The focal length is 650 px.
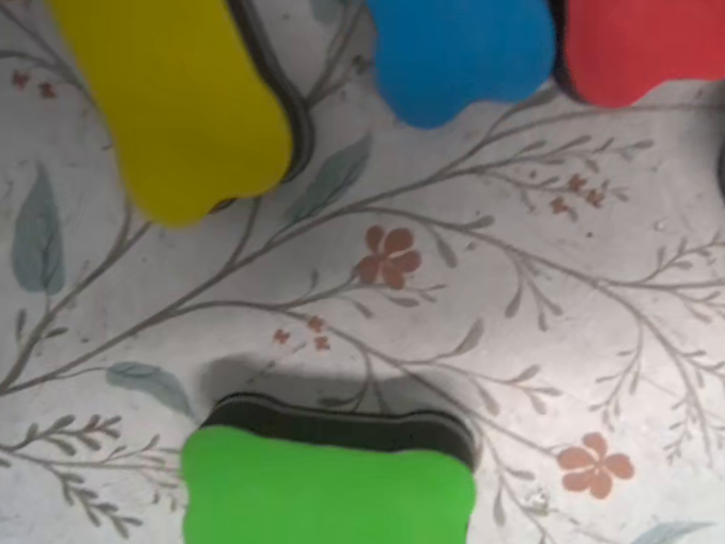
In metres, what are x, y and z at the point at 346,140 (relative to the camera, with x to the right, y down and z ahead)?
(-0.002, -0.028, 0.155)

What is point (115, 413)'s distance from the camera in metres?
0.182

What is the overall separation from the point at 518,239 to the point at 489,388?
3.6 cm

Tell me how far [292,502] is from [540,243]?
8.3 centimetres

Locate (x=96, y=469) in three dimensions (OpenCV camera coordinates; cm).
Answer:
(-7.2, 5.2, 18.6)

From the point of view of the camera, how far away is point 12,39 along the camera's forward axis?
0.165m

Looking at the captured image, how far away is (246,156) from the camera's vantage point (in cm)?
14.0

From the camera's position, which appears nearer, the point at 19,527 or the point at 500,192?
the point at 500,192

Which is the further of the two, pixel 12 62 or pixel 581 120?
pixel 12 62

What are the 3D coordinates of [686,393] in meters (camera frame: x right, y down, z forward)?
(0.082, 0.028, 0.151)

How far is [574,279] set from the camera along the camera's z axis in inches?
5.96

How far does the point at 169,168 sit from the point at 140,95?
0.014 metres

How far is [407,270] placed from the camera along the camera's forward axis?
0.159 metres

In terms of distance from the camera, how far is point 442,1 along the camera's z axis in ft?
0.412

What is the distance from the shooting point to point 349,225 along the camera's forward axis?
0.159 meters

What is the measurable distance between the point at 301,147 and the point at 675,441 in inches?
4.47

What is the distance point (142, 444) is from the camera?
18.2 centimetres

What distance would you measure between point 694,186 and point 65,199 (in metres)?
0.151

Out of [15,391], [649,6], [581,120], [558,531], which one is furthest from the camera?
[15,391]

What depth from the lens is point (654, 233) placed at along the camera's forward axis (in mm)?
145

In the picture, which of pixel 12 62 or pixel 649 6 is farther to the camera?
pixel 12 62

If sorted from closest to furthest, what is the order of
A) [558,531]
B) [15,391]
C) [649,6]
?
[649,6] < [558,531] < [15,391]

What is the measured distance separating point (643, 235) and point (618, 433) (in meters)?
0.048
